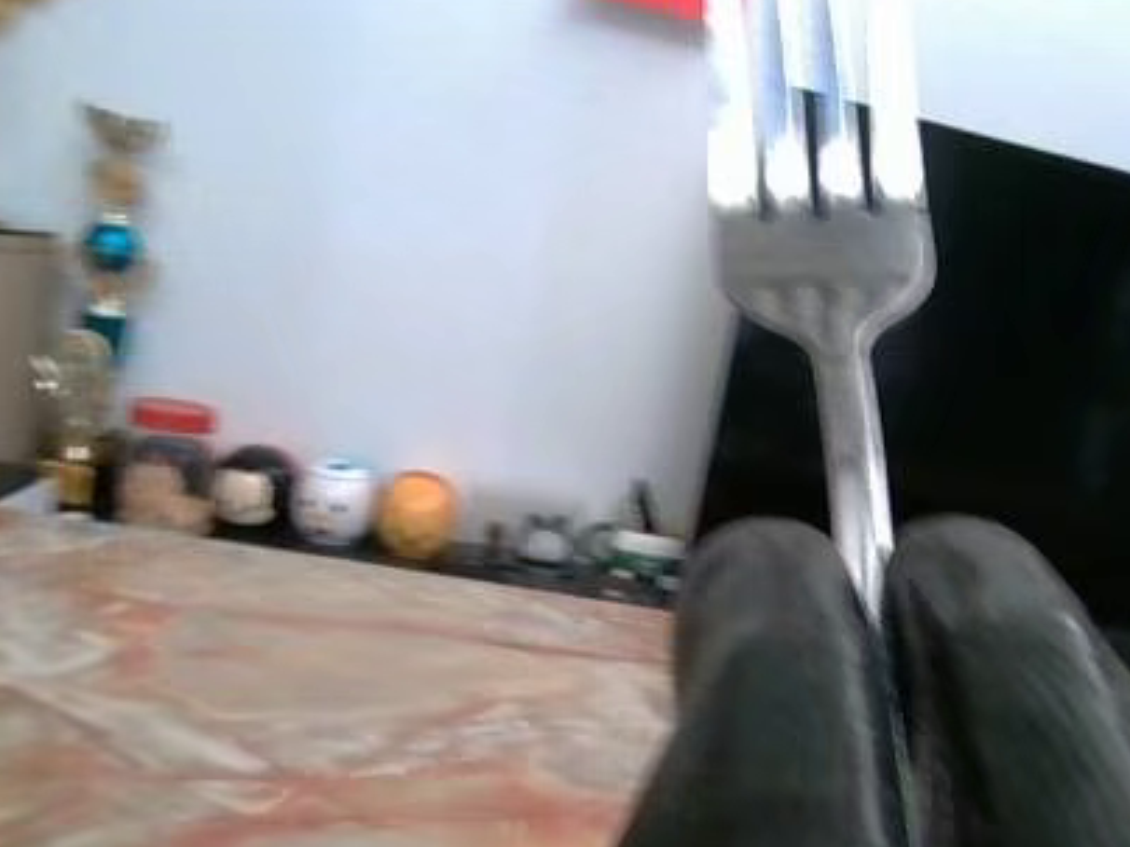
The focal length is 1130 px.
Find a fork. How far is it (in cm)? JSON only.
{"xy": [823, 225], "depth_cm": 11.8}
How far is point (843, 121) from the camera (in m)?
0.120
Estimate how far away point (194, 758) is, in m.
0.512
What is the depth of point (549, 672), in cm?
72.0
